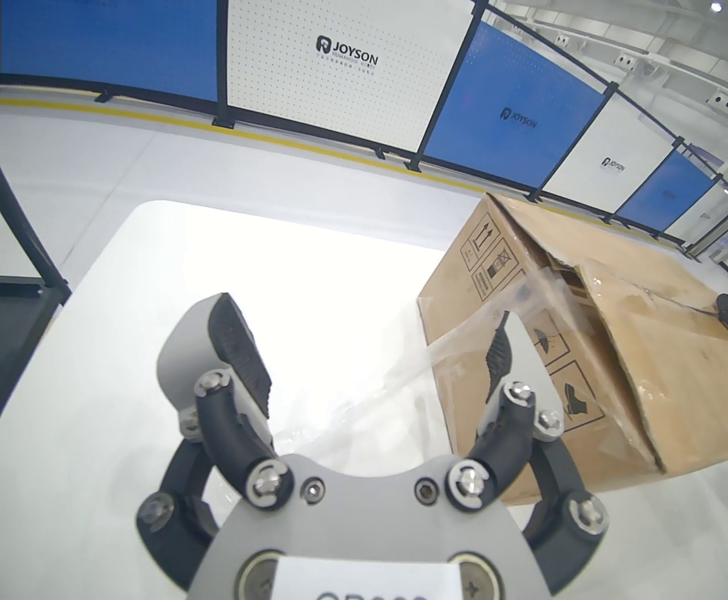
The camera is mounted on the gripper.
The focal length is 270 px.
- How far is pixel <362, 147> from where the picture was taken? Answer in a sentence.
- In this image, the depth of pixel <362, 147> is roughly 214.3 cm.
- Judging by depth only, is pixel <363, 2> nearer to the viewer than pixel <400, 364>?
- No.
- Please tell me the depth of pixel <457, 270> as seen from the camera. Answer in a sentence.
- Pixel <457, 270> is at a depth of 28.2 cm.
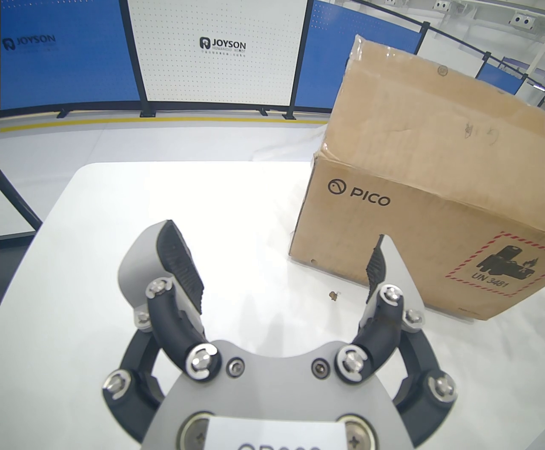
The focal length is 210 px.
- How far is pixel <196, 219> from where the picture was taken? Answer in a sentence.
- In this image, the depth of pixel <196, 219> is roughly 34.6 cm.
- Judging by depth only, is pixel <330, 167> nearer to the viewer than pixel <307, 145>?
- Yes.
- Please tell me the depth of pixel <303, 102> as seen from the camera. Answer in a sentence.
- Pixel <303, 102> is at a depth of 232.2 cm.
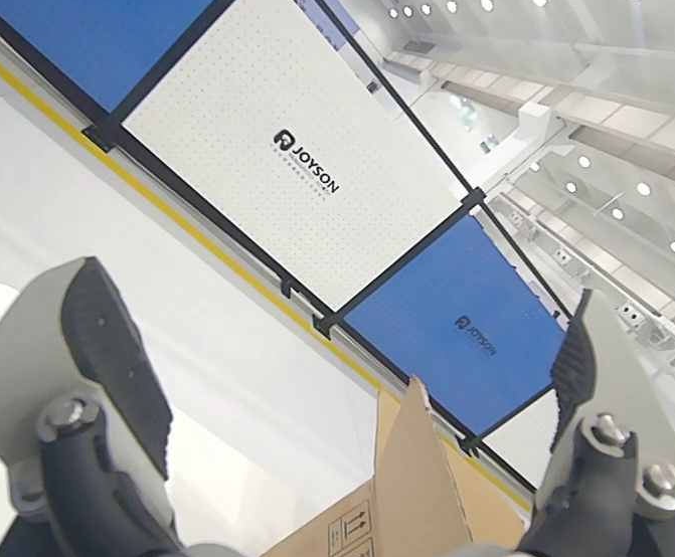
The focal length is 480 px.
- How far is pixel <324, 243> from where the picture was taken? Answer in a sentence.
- In this image, the depth of pixel <324, 243> is roughly 254.2 cm.
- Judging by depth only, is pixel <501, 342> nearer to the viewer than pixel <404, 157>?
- No.
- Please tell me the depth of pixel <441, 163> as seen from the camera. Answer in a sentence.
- Pixel <441, 163> is at a depth of 240.1 cm.
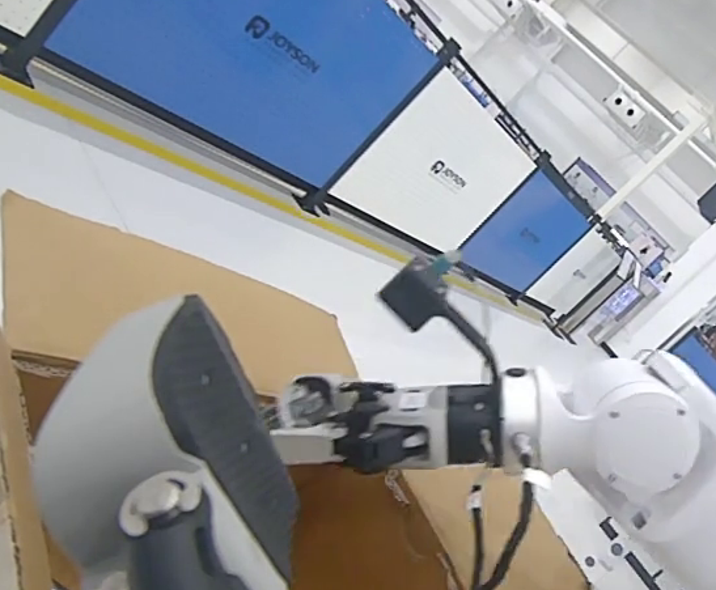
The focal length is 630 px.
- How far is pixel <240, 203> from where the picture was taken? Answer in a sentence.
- In this image, the depth of pixel <240, 203> is roughly 293.5 cm.
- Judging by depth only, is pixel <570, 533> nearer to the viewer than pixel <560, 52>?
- Yes.
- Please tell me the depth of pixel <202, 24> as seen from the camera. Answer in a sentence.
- Pixel <202, 24> is at a depth of 255.7 cm.
